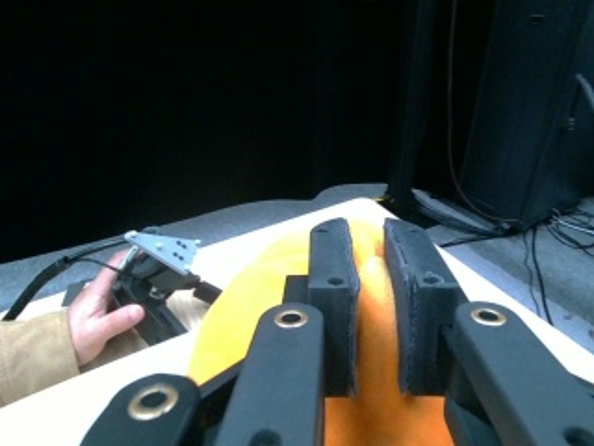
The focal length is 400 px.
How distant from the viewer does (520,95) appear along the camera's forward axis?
137.7cm

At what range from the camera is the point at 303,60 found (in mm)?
1437

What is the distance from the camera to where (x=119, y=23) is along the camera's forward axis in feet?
3.966

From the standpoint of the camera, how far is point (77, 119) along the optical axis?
4.305ft

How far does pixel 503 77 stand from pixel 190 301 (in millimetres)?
1382

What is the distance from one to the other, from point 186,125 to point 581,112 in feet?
4.738

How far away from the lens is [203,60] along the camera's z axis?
1.329 m

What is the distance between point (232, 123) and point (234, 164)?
159mm

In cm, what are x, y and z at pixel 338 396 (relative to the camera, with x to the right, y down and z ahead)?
(0.8, 3.5, 8.0)

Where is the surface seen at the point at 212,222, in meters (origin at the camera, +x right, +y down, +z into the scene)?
(-0.339, -0.004, 1.675)

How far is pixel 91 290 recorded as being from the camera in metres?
0.419

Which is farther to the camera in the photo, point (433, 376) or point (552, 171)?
point (552, 171)

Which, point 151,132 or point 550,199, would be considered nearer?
point 151,132

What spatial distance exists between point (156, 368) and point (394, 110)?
5.174 ft

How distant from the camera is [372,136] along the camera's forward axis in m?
1.714

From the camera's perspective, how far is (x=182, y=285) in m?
0.471

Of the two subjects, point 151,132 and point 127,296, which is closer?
point 127,296

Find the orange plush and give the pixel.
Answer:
(368,279)
